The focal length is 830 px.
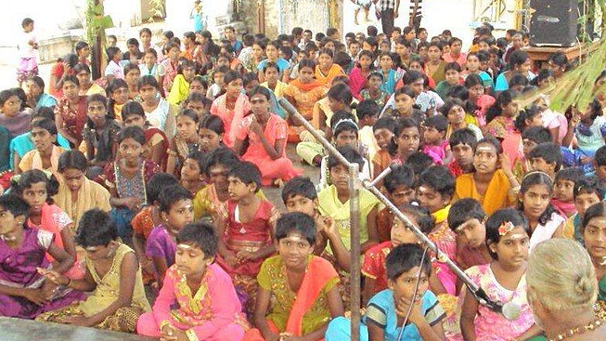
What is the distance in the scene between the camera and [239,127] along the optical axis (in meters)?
6.79

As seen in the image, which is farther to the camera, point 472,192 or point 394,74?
point 394,74

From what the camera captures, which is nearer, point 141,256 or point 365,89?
point 141,256

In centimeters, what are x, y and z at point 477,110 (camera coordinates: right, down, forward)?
(144, -50, 684)

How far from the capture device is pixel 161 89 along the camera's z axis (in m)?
9.23

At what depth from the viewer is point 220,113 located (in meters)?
7.16

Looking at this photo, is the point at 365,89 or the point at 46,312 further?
the point at 365,89

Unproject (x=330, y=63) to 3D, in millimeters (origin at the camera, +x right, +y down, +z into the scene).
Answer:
(292, -1119, 8754)

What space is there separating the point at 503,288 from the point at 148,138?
330 cm

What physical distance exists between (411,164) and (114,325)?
200 cm

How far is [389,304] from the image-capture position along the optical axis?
3473 mm

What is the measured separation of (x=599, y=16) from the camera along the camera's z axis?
1097cm

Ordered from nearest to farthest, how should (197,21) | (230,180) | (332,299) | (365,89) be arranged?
(332,299), (230,180), (365,89), (197,21)

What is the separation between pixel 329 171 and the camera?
508 cm

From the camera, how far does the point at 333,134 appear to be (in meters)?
6.05

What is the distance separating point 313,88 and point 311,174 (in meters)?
1.47

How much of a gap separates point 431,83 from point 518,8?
5505 millimetres

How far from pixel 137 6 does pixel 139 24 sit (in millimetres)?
313

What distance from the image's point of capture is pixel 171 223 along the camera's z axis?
4496 millimetres

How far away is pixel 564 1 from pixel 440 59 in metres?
2.11

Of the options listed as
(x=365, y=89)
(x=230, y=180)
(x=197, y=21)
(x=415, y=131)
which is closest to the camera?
(x=230, y=180)

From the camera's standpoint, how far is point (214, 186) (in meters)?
5.01

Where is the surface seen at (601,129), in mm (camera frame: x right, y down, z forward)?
(2374, -325, 6583)
